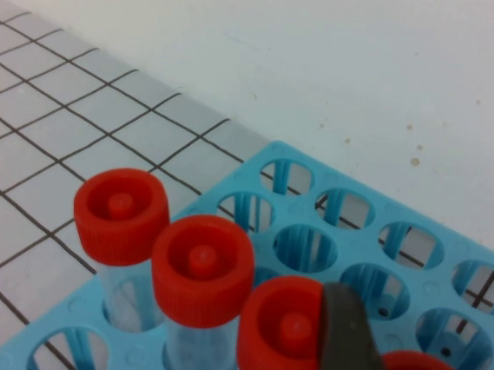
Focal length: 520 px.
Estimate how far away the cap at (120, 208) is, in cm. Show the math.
True span ≈ 3.1 cm
Edge pixels: (115, 169), (128, 264)
Apparent span = √((128 − 115)² + (264 − 169)²) = 96 px
Depth = focal length × true span / apparent span = 520 × 3.1 / 96 = 16.8 cm
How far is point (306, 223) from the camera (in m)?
0.220
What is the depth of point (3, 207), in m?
0.293
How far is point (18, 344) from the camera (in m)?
0.180
